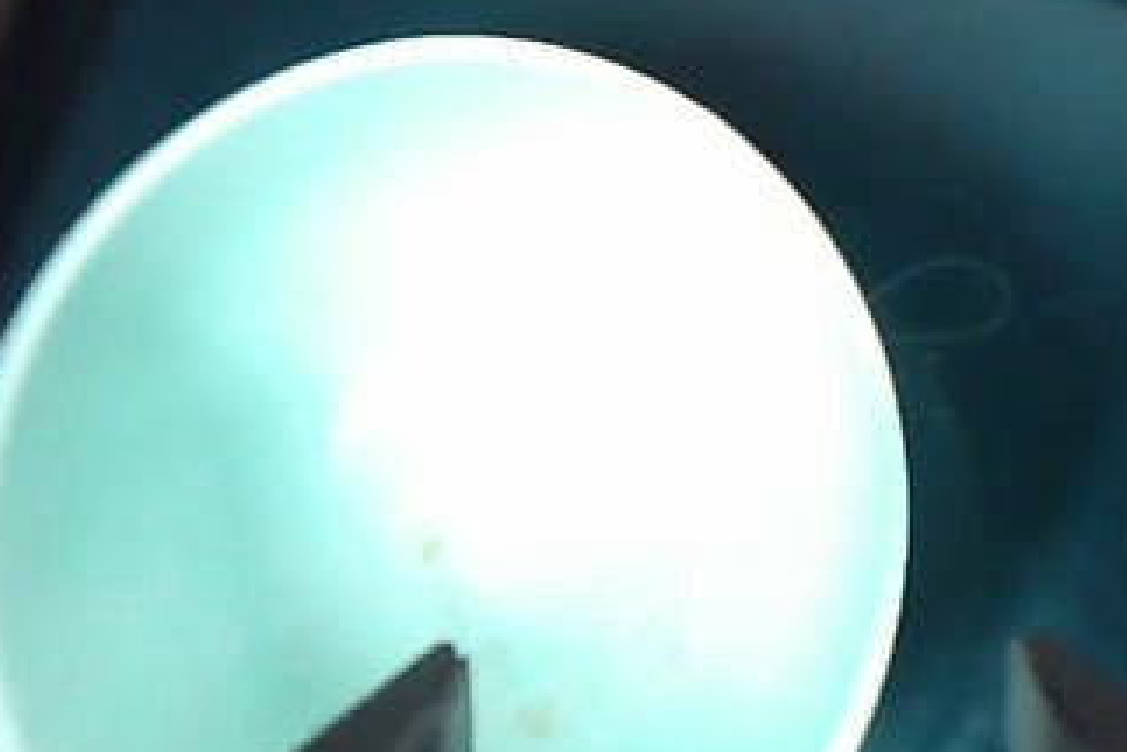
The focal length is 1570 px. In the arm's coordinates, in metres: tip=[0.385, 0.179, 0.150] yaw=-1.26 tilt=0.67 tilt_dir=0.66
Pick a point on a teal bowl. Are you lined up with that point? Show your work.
Teal bowl: pixel (460, 344)
Going straight down, the gripper lands at: (864, 704)
Gap right in the image: about -0.072 m
Gap up in the image: about 0.055 m
Image right, in the arm's axes = (cos(yaw), sin(yaw)) = (cos(-1.26), sin(-1.26)) = (0.306, -0.952)
Image up, in the arm's axes = (-sin(yaw), cos(yaw)) = (0.952, 0.306)
Move = gap right * image right + gap up * image up = -0.072 * (0.306, -0.952) + 0.055 * (0.952, 0.306) = (0.030, 0.085) m
Goal = tip + move = (0.385, 0.179) + (0.030, 0.085) = (0.415, 0.264) m
Length of the move = sqrt(0.030^2 + 0.085^2) = 0.090 m
Lined up (within 0.02 m)? 0.090 >= 0.02, so no
